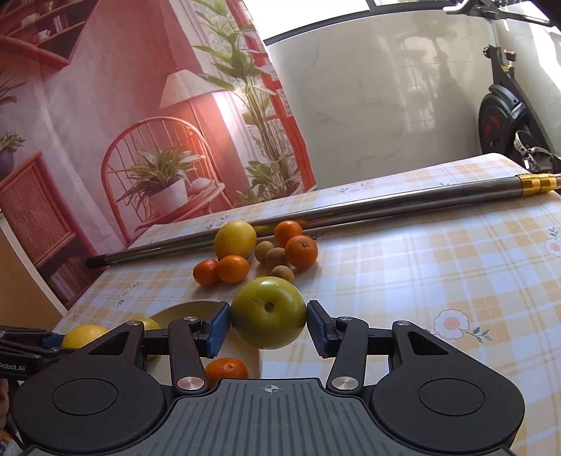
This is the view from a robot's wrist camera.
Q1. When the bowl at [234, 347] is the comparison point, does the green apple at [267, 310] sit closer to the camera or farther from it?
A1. closer

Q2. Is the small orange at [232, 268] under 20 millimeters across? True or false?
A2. false

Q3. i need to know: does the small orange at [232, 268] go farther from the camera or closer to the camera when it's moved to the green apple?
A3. closer

